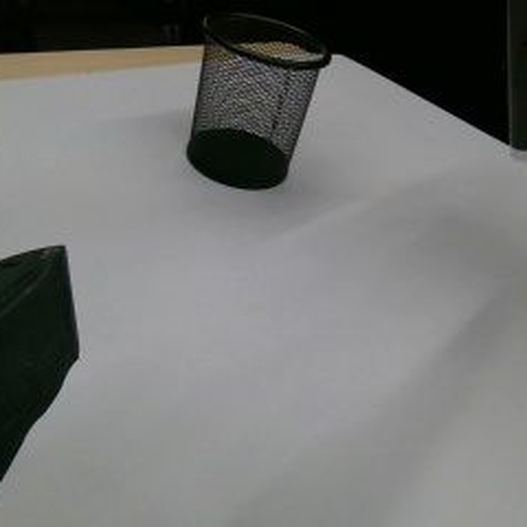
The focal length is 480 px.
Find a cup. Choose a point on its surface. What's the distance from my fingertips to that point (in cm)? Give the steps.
Where the fingertips would meet: pixel (315, 295), depth ≈ 11.4 cm
Cup: pixel (266, 58), depth ≈ 29.2 cm
Ahead = object depth - fingertip depth = 29.2 - 11.4 = 17.8 cm
Right of the fingertips ≈ -1.4 cm
Down from the fingertips ≈ -13.3 cm
Straight-line distance = √(ahead² + right² + down²) = √(17.8² + (-1.4)² + (-13.3)²) = 22.3 cm
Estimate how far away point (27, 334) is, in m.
0.076
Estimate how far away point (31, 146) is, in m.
0.331
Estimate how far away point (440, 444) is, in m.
0.234
